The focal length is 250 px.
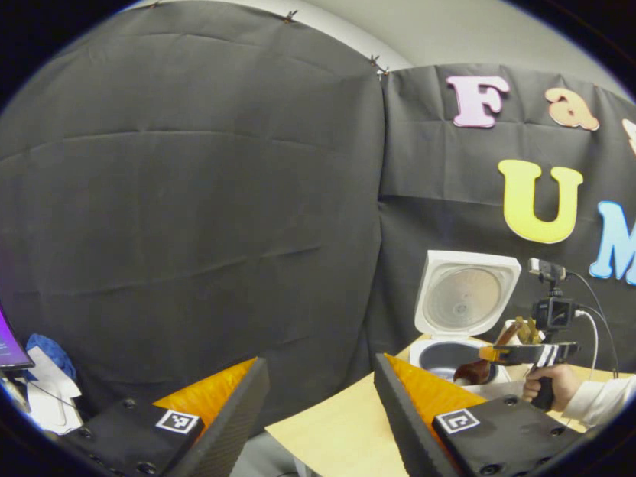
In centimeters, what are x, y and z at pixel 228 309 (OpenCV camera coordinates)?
(-29.4, 26.0, 72.2)

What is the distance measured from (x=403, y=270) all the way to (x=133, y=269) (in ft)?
3.72

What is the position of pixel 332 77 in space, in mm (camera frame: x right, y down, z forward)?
(64, -860, 907)

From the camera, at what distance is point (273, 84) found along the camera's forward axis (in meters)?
0.71

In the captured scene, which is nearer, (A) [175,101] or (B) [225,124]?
(A) [175,101]

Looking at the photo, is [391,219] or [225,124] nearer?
[225,124]

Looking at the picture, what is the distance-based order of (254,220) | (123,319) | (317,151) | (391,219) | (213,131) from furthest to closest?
(391,219), (317,151), (254,220), (213,131), (123,319)

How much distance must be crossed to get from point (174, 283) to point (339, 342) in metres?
0.88

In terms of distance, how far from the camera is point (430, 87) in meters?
0.98

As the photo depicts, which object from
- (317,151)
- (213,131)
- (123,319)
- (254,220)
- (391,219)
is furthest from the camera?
(391,219)

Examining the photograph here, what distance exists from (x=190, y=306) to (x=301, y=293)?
1.440 ft

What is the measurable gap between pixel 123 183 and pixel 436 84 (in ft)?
4.80

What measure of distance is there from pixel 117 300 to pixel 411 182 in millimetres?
1294

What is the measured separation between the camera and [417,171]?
1.09 metres

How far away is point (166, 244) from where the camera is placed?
0.57 meters

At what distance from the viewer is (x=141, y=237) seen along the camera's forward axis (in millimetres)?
513

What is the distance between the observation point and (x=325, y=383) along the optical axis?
1.10m

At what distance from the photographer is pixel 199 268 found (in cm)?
64.1

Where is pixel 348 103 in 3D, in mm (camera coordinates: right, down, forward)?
(142, -734, 993)

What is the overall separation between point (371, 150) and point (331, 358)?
122.3 cm

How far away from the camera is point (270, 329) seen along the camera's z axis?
0.85 meters

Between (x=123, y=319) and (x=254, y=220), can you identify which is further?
(x=254, y=220)

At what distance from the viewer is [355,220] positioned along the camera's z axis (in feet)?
3.59
